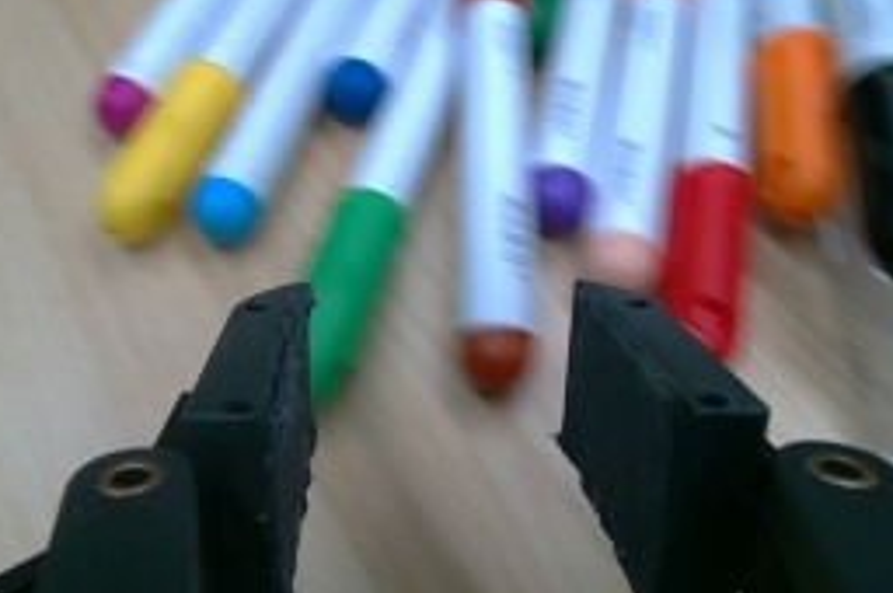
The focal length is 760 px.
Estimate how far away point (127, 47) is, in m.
0.20
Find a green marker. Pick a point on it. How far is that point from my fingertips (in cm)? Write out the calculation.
Where the fingertips would meet: pixel (439, 334), depth ≈ 11.2 cm
Green marker: pixel (357, 252), depth ≈ 15.6 cm
Ahead = object depth − fingertip depth = 15.6 − 11.2 = 4.4 cm
Right of the fingertips ≈ -1.3 cm
Down from the fingertips ≈ -1.4 cm
Total distance = √(ahead² + right² + down²) = √(4.4² + (-1.3)² + (-1.4)²) = 4.8 cm
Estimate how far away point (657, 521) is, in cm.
7.3
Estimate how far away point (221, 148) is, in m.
0.18
